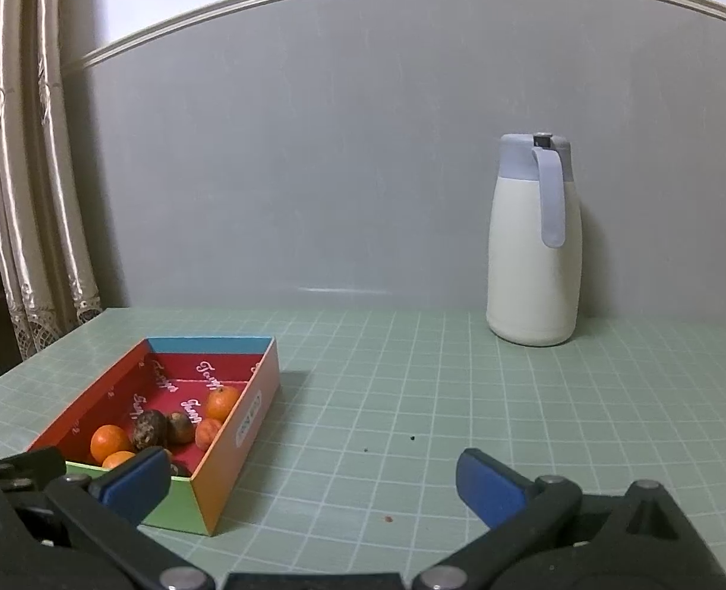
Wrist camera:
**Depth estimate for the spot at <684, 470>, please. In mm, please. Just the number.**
299

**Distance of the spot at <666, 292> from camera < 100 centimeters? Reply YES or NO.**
YES

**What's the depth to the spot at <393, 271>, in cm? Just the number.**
71.0

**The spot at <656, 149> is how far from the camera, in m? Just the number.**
0.544

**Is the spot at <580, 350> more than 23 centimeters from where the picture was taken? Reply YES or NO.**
YES

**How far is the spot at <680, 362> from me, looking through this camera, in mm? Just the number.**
481

